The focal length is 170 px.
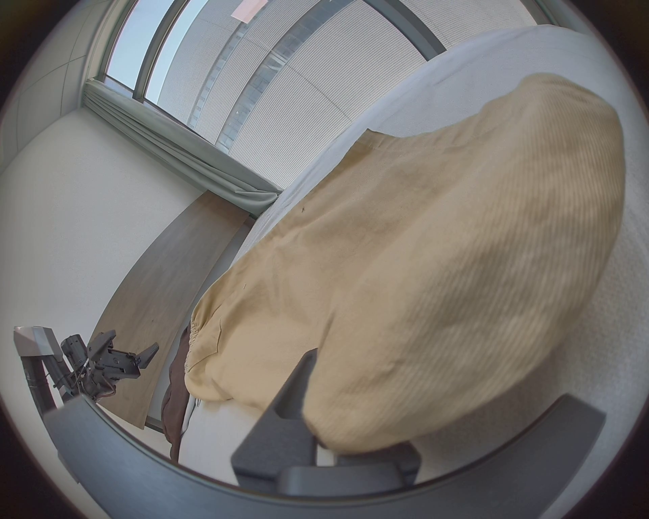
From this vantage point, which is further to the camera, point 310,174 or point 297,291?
point 310,174

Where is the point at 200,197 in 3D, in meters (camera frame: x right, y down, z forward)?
(-0.883, -0.458, 1.069)

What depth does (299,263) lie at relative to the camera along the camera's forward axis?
148 mm

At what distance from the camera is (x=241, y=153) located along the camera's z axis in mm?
1047

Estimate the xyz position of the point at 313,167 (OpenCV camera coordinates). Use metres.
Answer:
(-0.041, -0.384, 0.667)

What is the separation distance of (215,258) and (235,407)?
1049 mm

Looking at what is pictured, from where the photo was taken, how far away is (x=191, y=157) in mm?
908

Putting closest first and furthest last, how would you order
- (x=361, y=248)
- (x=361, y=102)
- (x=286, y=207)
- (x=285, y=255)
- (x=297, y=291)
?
(x=361, y=248), (x=297, y=291), (x=285, y=255), (x=286, y=207), (x=361, y=102)

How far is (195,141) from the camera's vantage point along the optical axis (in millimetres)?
855

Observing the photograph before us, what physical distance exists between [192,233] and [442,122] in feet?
4.084

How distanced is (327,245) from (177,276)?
103.5 centimetres

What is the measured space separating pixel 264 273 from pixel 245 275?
9.3 centimetres

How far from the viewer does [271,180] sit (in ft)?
3.858

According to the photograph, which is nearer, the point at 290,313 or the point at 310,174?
the point at 290,313

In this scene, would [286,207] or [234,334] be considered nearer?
[234,334]

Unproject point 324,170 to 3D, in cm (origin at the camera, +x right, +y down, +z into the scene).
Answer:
(0.3, -23.0, 41.5)

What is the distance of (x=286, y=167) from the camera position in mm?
1109

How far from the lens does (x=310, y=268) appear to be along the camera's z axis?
0.445 feet

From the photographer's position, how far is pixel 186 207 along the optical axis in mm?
971

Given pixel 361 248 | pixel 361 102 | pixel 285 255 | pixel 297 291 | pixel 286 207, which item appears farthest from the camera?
pixel 361 102

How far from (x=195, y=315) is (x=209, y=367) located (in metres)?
0.206

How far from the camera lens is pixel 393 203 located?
3.99 inches

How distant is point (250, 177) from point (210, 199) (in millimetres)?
354
